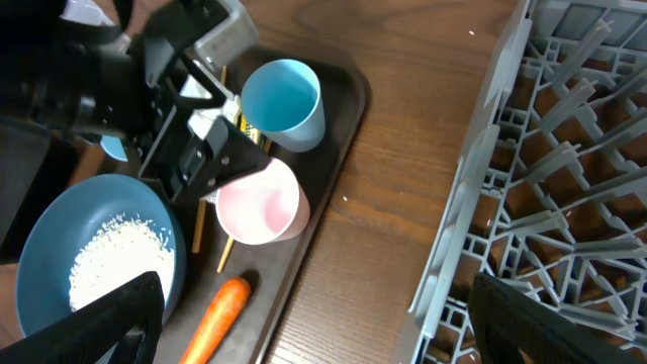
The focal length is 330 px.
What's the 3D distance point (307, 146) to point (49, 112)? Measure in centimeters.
I'd say 22.2 cm.
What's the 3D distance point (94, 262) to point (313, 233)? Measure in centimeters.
I'd say 27.4 cm.
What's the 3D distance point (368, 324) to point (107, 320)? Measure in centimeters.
I'd say 29.1 cm.
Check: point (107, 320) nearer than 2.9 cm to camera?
No.
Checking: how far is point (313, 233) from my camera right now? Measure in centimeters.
Around 35.4 cm.
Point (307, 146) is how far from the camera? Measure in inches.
Estimated at 14.0 in.
